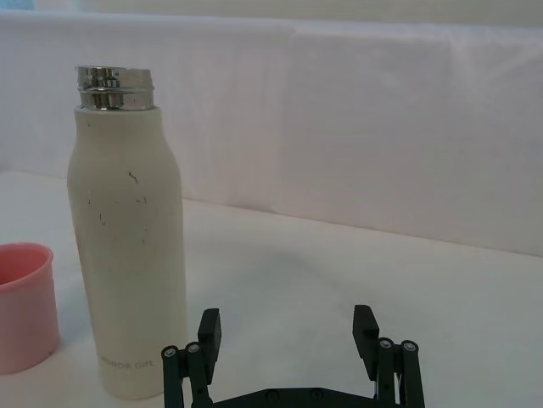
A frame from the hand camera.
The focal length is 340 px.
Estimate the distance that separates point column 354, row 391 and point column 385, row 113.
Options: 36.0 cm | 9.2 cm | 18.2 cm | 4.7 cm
36.0 cm
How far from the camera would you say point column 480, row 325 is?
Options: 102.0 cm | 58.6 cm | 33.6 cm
33.6 cm
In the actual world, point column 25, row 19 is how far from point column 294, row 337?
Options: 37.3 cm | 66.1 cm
66.1 cm
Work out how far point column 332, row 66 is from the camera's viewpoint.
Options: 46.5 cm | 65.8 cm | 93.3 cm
46.5 cm
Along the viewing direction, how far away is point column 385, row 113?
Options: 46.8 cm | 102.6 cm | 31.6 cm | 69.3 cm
46.8 cm
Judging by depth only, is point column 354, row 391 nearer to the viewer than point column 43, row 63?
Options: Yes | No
Yes
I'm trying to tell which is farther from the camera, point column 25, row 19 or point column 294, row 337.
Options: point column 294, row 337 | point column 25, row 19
point column 25, row 19
